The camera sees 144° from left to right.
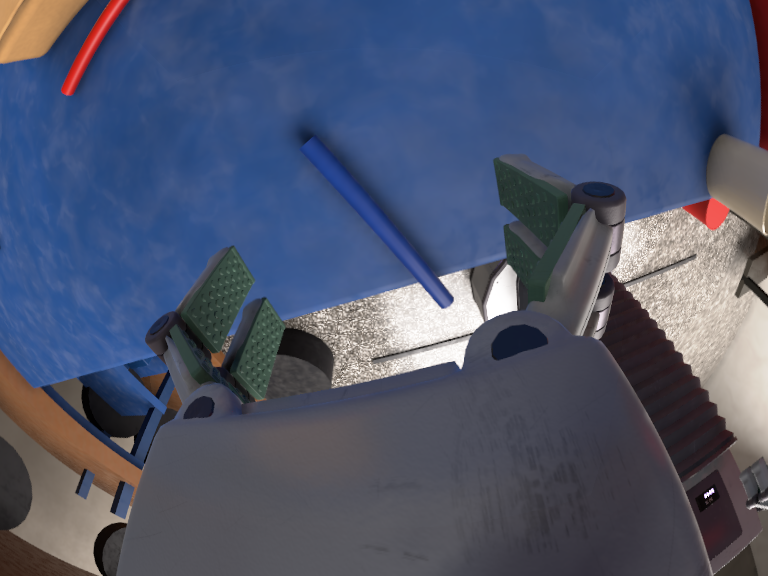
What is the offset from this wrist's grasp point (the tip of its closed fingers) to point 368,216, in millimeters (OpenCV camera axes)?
(-7, -36, 90)

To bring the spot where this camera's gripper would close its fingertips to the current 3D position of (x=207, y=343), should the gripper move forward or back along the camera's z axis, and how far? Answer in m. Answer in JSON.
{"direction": "back", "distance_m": 0.035}

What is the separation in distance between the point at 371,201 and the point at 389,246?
0.039 metres

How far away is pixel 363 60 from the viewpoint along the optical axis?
0.165 meters

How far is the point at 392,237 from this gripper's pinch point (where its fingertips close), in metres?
0.103

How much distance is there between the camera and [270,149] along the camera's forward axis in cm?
19.8

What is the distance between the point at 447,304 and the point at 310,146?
0.173 metres

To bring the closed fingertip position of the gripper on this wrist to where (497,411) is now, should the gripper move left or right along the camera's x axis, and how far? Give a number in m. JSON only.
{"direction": "right", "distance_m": 0.017}

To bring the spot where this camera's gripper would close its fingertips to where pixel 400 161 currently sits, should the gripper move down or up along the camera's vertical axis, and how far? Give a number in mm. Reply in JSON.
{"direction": "up", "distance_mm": 76}

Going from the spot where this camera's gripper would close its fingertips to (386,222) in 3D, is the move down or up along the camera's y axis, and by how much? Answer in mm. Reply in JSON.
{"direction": "up", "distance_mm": 33}

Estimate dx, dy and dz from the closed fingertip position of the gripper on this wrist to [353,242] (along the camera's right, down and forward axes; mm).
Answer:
(-21, -22, 119)

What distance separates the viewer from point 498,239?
0.249 m

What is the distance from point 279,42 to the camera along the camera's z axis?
152 millimetres

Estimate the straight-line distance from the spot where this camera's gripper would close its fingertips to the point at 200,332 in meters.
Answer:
0.076

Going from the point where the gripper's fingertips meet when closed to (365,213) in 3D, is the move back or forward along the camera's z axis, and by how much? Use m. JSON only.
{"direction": "forward", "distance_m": 0.088}

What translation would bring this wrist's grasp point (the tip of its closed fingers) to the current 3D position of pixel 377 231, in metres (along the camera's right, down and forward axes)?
(-0.001, -0.027, 0.098)

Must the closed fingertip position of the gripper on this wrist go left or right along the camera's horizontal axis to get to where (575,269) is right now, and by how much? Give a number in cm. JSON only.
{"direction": "right", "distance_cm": 4.1}

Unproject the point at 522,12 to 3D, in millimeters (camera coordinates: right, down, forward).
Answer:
(99, -196, 139)

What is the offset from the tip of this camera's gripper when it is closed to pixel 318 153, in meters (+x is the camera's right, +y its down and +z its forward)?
(-0.040, -0.075, 0.061)

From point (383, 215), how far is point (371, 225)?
1.2 centimetres
